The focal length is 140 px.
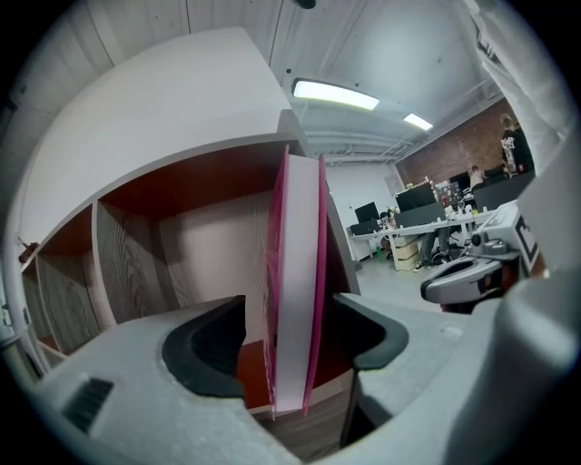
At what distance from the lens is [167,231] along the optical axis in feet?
0.652

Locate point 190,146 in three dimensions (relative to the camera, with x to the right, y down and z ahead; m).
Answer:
(-0.208, -0.174, 0.220)

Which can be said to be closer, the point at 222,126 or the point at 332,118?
the point at 222,126

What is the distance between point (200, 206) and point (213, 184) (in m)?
0.072

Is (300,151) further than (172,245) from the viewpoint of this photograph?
No

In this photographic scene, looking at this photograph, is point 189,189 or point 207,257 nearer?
point 189,189

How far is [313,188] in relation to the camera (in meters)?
0.095

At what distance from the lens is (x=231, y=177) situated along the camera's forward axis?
176mm

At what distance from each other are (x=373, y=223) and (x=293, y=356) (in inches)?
108.08

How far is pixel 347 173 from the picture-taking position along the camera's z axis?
346.1 centimetres

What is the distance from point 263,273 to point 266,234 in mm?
70

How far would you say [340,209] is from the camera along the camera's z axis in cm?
326.5

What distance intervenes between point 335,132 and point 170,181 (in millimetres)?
2853

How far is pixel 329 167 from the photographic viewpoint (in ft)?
11.053

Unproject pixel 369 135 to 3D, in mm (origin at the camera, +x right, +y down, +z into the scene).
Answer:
(1720, -2067, 2391)

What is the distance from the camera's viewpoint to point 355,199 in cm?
340.8

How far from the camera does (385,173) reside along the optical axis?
385.9cm

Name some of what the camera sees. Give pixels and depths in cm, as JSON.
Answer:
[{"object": "book", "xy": [298, 272], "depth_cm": 8.4}]
